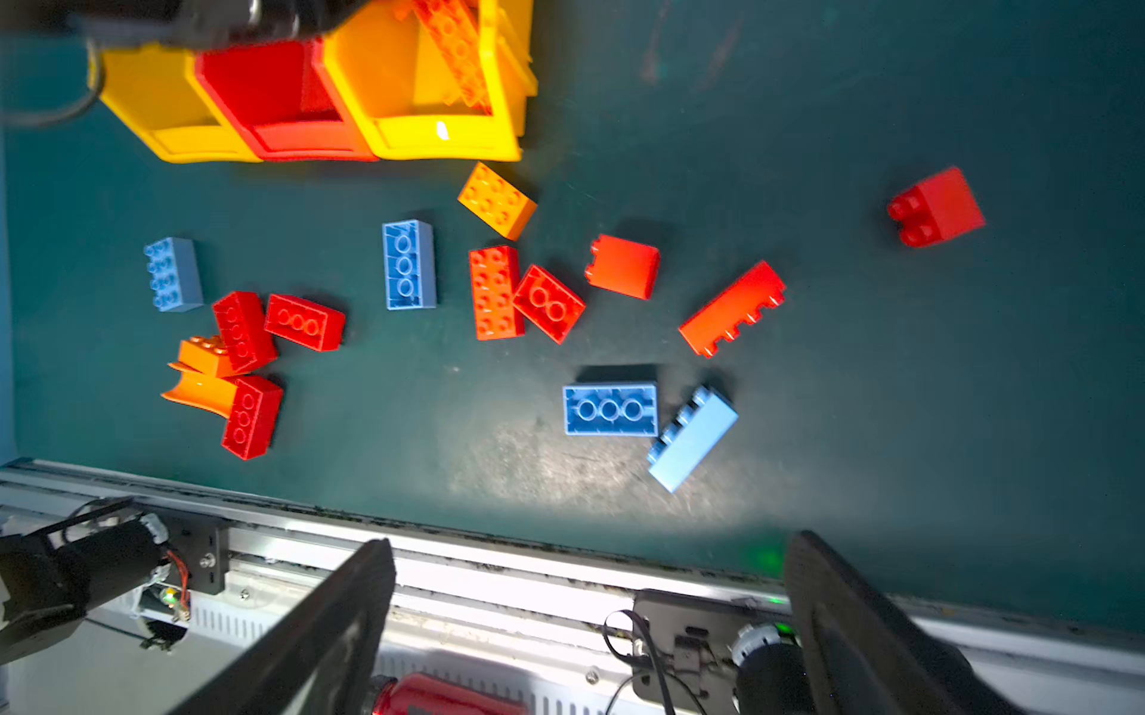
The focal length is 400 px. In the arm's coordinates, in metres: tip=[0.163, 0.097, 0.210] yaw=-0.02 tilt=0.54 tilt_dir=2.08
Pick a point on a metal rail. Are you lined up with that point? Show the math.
Metal rail: at (495, 557)
Spot straight below the gripper: (647, 408)
Gap right in the picture ~ -0.121 m
Gap up in the picture ~ -0.120 m
Picture right, in the arm's axes = (cos(yaw), sin(yaw)) = (cos(-0.02), sin(-0.02)) = (1.000, -0.020)
Picture up, in the arm's axes = (-sin(yaw), cos(yaw)) = (0.020, 1.000)
Move = gap right * picture right + gap up * picture up = -0.121 * (1.000, -0.020) + (-0.120) * (0.020, 1.000) = (-0.123, -0.118) m
Goal = tip + move = (0.163, 0.097) + (-0.123, -0.118) = (0.040, -0.021) m
Length of the move = sqrt((-0.123)**2 + (-0.118)**2) = 0.170 m
Lined up (within 0.02 m)? 0.170 >= 0.02, so no
